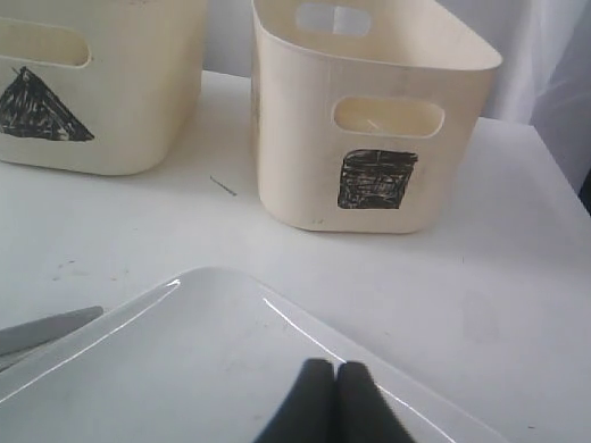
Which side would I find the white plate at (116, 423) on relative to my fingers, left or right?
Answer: left
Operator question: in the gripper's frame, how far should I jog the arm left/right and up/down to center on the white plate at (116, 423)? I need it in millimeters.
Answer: left 104; down 100
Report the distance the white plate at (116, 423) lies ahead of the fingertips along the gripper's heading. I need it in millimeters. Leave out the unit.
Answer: 126
